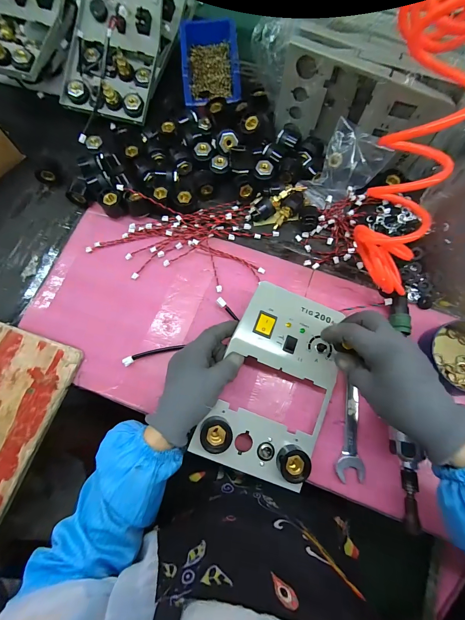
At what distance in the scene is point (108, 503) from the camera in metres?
0.301

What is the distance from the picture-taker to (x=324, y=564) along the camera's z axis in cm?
27.8

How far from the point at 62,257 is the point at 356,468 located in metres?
0.532

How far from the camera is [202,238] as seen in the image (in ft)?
1.506

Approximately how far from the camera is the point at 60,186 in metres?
0.508

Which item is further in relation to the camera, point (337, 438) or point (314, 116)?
point (314, 116)

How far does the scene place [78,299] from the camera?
0.440 m

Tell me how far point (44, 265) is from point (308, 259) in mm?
426

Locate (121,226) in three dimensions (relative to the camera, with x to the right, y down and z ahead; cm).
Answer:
(-18.1, -13.6, 47.0)

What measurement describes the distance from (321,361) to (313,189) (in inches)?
11.47

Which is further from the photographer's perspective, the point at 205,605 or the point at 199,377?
the point at 199,377

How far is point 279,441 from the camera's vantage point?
14.14 inches

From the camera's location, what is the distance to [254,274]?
44.2cm

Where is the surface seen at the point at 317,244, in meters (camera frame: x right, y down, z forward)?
(0.137, -0.106, 0.464)

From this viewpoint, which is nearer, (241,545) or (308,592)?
(308,592)

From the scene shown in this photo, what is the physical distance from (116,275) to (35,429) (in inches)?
9.29

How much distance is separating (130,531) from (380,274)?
42.2 centimetres

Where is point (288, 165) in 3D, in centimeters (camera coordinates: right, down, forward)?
(9.3, -24.0, 47.6)

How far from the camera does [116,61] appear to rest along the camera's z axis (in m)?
0.523

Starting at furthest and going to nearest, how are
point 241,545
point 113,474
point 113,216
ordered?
point 113,216 → point 113,474 → point 241,545

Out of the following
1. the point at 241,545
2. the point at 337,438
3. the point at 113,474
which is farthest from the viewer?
the point at 337,438

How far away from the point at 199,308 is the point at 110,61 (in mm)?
493

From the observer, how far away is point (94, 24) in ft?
1.696
